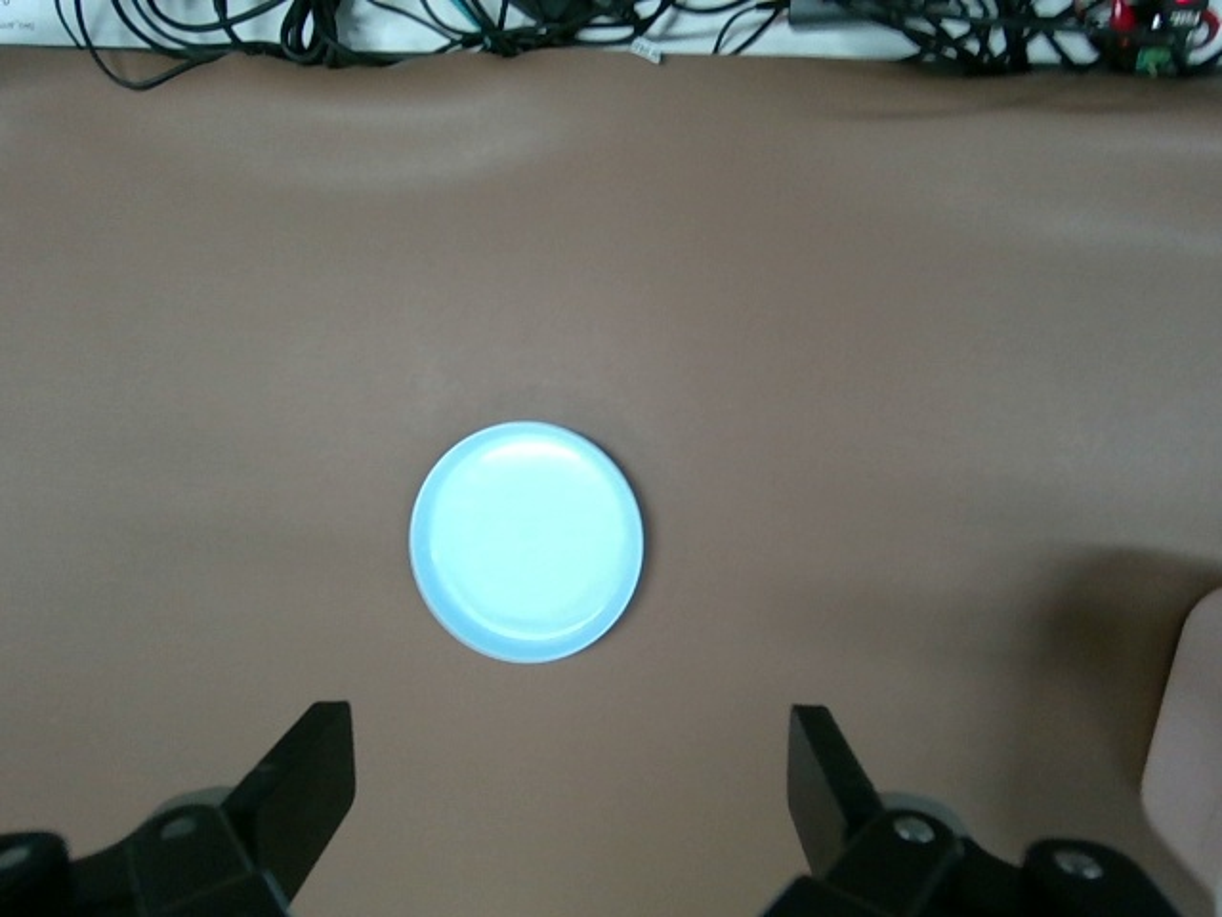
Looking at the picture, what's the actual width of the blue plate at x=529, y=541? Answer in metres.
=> 0.186 m
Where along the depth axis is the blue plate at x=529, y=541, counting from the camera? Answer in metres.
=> 0.582 m
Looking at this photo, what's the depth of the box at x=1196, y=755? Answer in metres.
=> 0.452 m
